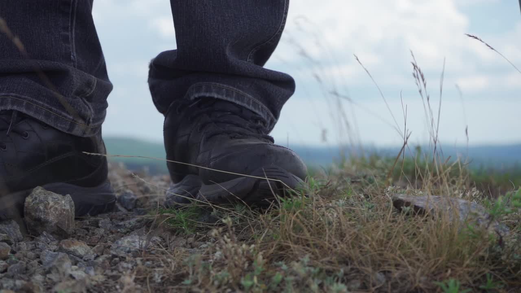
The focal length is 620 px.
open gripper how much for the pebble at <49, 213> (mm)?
61 mm
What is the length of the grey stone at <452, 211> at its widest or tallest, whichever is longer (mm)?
143 mm
